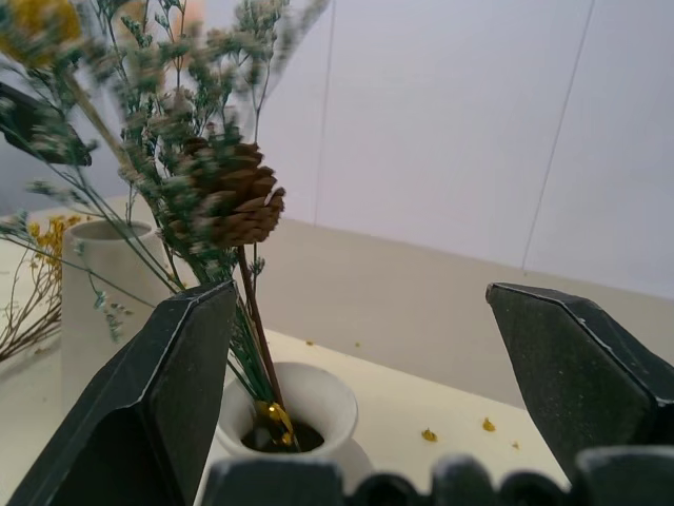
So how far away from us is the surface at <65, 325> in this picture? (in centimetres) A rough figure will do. About 27 cm
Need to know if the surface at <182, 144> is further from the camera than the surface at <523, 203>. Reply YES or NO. NO
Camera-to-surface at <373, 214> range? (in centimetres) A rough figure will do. About 75 cm
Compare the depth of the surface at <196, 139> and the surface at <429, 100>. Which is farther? The surface at <429, 100>
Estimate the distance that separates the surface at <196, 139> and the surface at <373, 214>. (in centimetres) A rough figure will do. About 61 cm
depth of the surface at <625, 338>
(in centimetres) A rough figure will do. About 7 cm
